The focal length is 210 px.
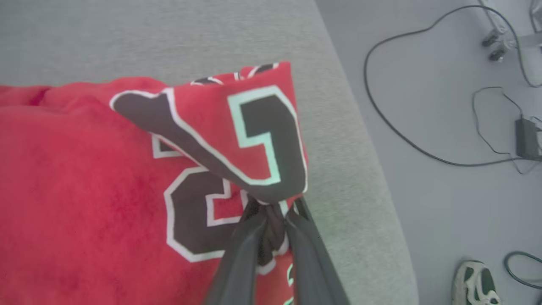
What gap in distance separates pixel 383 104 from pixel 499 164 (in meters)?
0.42

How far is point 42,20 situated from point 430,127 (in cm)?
80.0

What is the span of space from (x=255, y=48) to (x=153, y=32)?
0.09 metres

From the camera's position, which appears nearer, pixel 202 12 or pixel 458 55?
pixel 202 12

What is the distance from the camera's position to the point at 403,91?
2.006 feet

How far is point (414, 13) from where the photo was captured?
67.0cm

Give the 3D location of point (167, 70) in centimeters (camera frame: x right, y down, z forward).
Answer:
(-8.8, -6.9, 17.7)

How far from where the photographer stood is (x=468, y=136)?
0.61 metres

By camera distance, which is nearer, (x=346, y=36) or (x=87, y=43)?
(x=87, y=43)

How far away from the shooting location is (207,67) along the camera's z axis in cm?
18.4

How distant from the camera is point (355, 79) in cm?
60.5

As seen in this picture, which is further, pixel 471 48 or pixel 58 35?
pixel 471 48

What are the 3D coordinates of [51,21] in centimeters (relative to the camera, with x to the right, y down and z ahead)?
(-19.6, -11.6, 17.3)

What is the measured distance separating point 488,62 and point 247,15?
92.7 cm

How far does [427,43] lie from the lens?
655 millimetres

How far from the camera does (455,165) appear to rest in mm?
587

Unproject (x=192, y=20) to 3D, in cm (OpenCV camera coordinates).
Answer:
(-7.6, -12.6, 19.8)

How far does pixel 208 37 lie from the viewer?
195 millimetres

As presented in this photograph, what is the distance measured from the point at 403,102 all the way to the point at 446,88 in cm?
16.3

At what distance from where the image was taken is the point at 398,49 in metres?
0.64

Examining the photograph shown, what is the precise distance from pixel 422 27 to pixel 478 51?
0.757 ft
